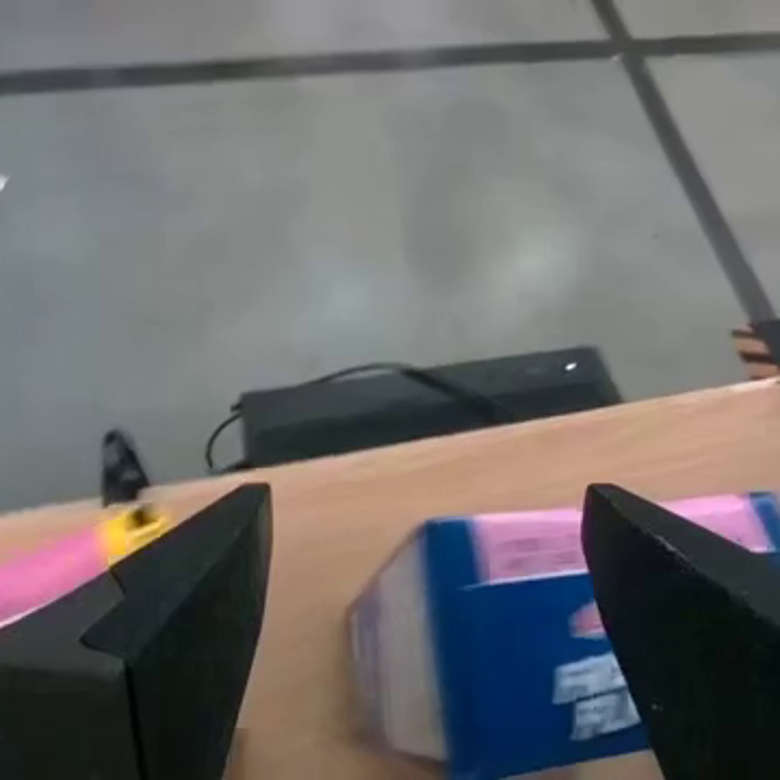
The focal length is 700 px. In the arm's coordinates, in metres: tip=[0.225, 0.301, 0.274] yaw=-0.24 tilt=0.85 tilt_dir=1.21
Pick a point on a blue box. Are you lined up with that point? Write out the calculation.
Blue box: pixel (490, 690)
Spot straight below the gripper: (414, 552)
Gap right in the picture ≈ 0.010 m
Gap up in the picture ≈ -0.024 m
Picture right, in the arm's axes = (cos(yaw), sin(yaw)) = (cos(-0.24), sin(-0.24)) = (0.971, -0.238)
Picture up, in the arm's axes = (-sin(yaw), cos(yaw)) = (0.238, 0.971)
Move = gap right × picture right + gap up × picture up = 0.010 × (0.971, -0.238) + (-0.024) × (0.238, 0.971) = (0.004, -0.026) m
New position = tip + move = (0.225, 0.301) + (0.004, -0.026) = (0.229, 0.275) m
Distance to move = √(0.004² + (-0.026)²) = 0.026 m
Lined up (within 0.02 m)? 0.026 ≥ 0.02, so no
